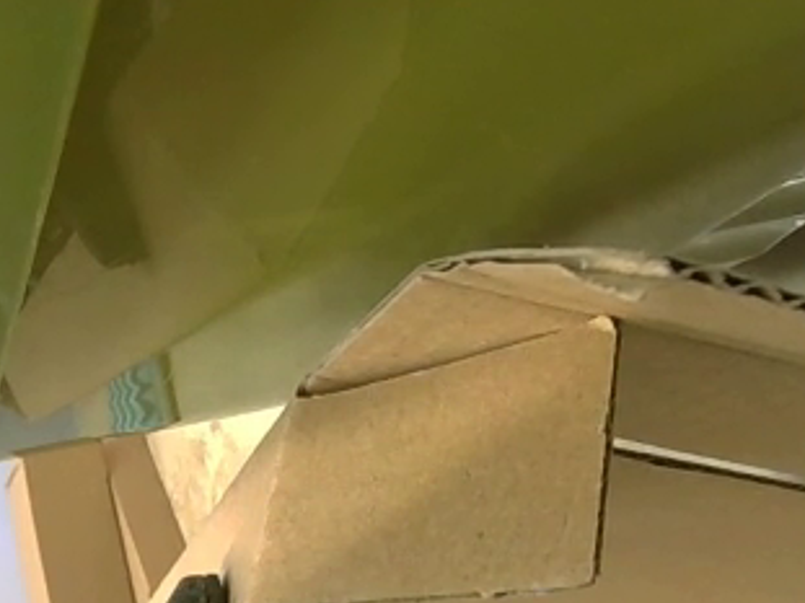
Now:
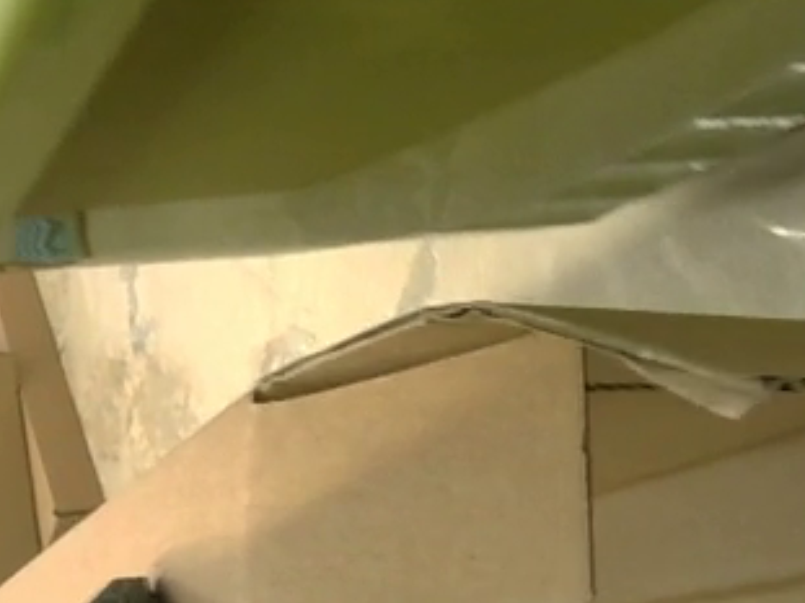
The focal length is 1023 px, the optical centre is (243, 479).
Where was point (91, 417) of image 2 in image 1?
[179, 498]
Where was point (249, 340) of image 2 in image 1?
hidden
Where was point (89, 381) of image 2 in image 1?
[174, 463]
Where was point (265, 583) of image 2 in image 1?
moved
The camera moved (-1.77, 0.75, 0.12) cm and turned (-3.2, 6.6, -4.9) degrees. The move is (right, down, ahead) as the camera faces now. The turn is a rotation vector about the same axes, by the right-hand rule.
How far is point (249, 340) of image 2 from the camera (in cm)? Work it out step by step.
In image 1: hidden, so can't triangulate
Estimated depth ≈ 40.9 cm
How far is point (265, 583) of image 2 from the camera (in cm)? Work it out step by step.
In image 1: it moved, so can't triangulate
Estimated depth ≈ 12.6 cm
